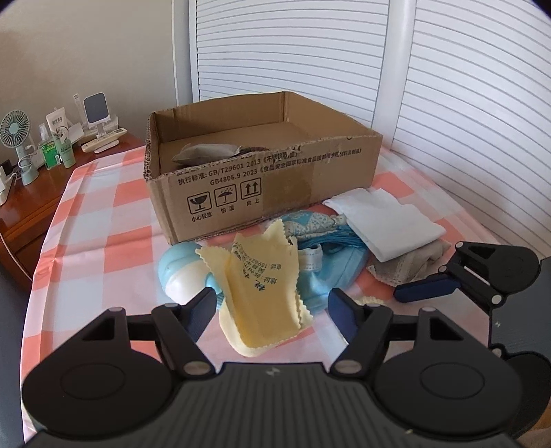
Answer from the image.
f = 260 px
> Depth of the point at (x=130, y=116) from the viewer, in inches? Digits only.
30.9
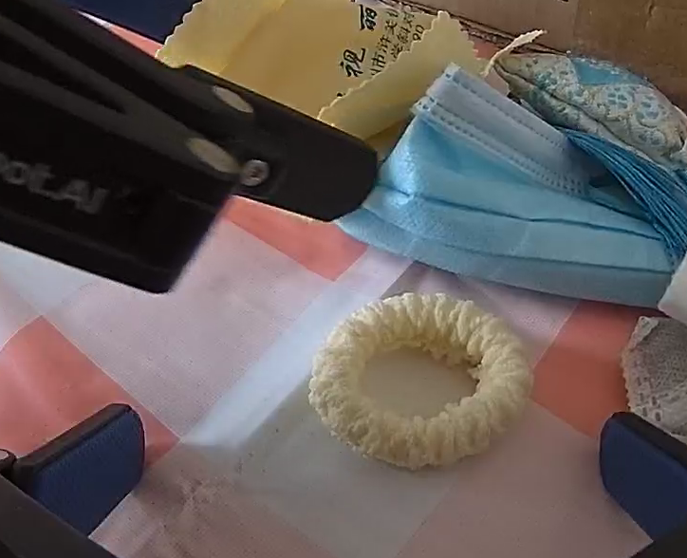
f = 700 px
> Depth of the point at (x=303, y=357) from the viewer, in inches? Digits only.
6.6
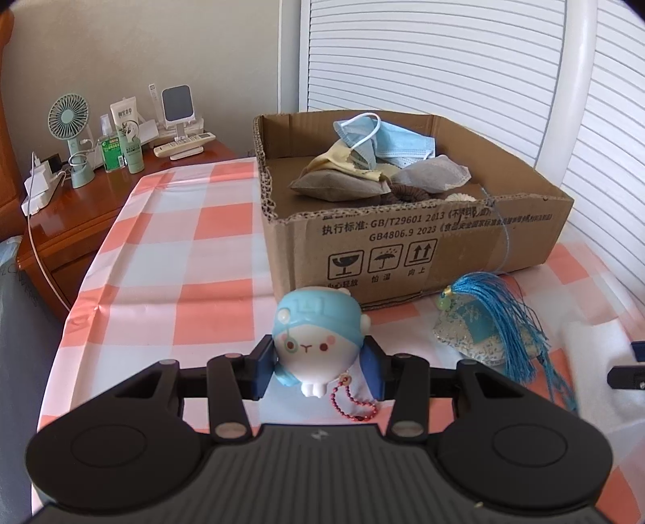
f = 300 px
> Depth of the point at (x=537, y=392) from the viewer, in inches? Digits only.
5.8
